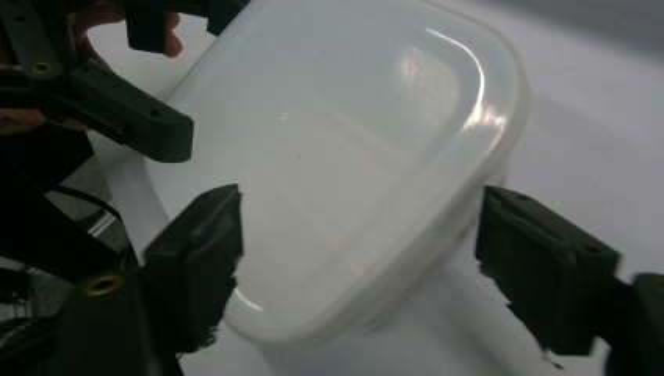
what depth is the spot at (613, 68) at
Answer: around 16.2 centimeters
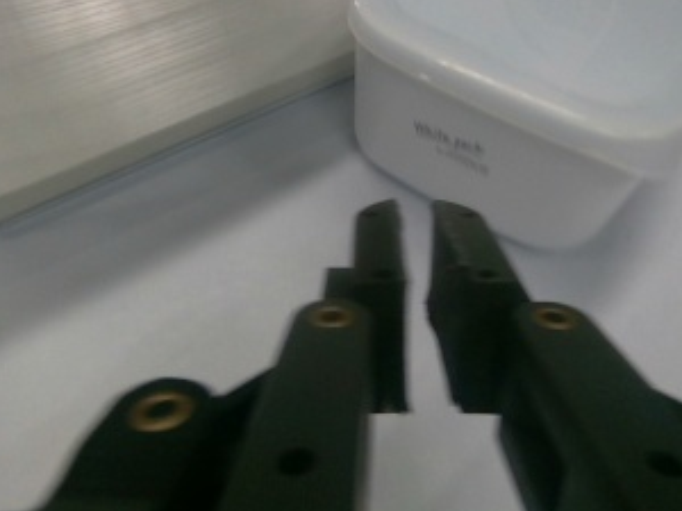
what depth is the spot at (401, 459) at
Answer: around 13.9 centimeters
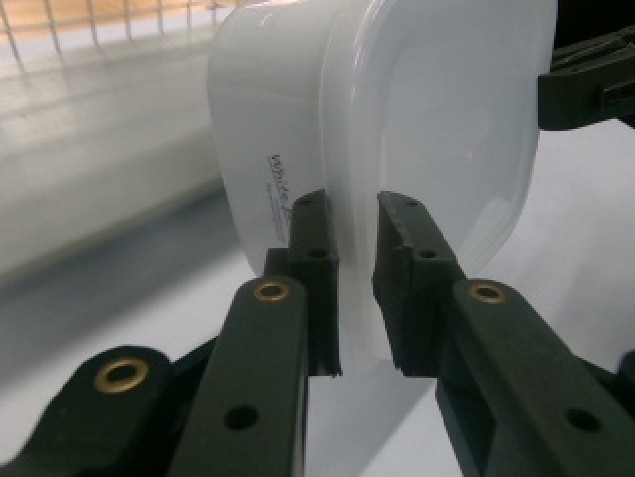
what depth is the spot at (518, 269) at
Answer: around 28.4 centimeters
